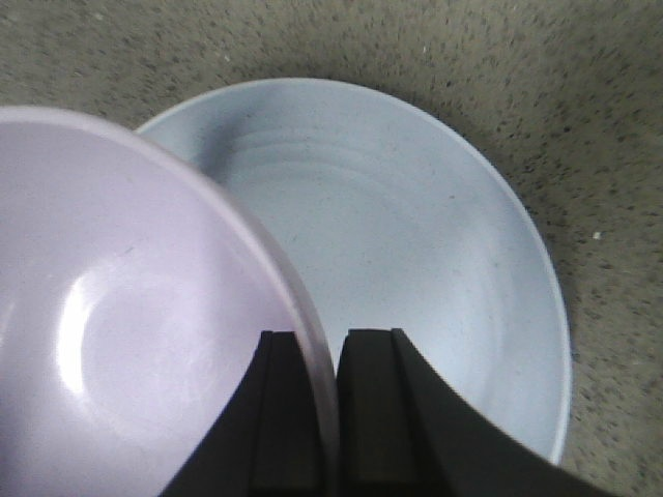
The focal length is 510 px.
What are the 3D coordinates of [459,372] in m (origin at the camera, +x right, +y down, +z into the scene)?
(0.052, 0.058, 0.215)

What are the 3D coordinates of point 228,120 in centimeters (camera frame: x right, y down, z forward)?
(-4.6, -5.0, 22.9)

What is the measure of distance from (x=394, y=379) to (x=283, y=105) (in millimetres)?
157

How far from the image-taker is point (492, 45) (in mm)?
247

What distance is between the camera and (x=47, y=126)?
0.108 m

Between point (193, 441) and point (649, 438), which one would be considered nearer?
point (193, 441)

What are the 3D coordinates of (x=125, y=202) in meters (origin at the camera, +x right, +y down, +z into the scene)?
(-0.055, -0.008, 0.136)

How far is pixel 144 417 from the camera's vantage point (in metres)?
0.155

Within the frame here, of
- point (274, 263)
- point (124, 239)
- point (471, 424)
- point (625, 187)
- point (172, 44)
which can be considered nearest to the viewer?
point (471, 424)

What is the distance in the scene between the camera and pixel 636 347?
21.5 centimetres

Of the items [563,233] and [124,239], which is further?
[563,233]

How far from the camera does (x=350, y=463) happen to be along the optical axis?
0.252 feet

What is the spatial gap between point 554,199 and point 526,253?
4.0 cm

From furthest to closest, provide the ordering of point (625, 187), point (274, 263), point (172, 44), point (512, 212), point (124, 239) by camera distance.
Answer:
point (172, 44) > point (625, 187) > point (512, 212) > point (124, 239) > point (274, 263)

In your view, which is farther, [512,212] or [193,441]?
[512,212]

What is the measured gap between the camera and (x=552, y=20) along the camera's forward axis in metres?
0.245

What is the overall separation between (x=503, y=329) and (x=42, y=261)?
0.551 ft

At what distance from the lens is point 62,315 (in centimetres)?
15.8

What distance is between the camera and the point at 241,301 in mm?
145

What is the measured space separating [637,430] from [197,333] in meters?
0.179

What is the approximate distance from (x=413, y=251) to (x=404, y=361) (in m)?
0.127

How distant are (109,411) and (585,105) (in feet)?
0.746

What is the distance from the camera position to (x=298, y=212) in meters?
0.230
